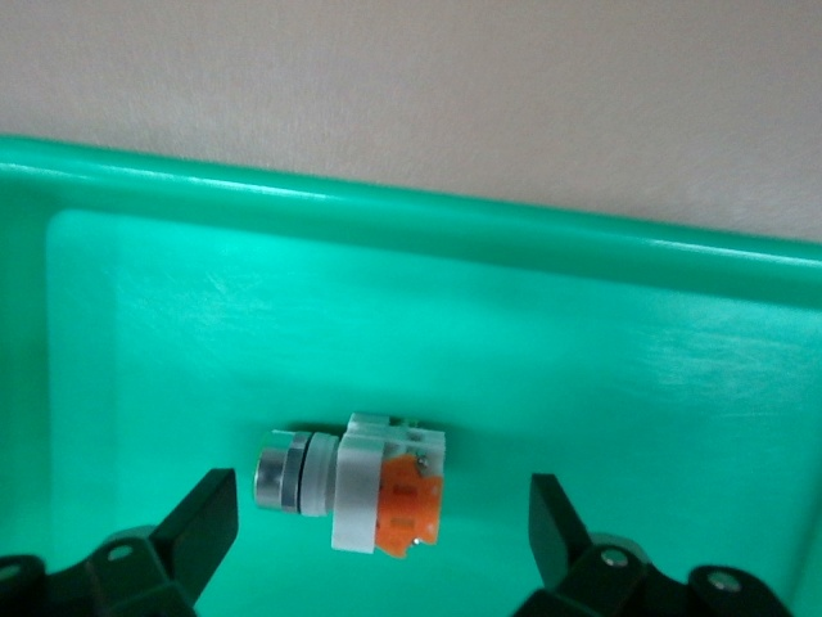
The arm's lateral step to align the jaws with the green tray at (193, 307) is 6.9 centimeters to the left.
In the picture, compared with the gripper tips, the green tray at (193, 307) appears higher.
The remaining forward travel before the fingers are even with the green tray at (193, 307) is 1.9 centimeters.
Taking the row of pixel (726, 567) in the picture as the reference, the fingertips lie above it.
